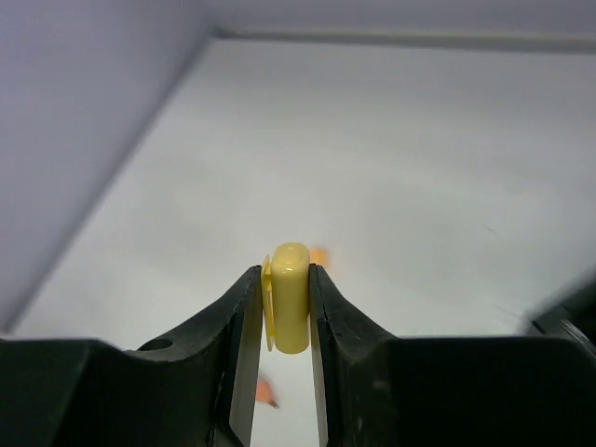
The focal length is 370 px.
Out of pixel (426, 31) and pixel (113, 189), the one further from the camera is pixel (113, 189).
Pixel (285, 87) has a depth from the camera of 60 cm.
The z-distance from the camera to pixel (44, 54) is 58 cm.
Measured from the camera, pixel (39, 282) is 68 cm away.
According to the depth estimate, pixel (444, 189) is 42 cm from the camera.
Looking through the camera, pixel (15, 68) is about 56 cm away.
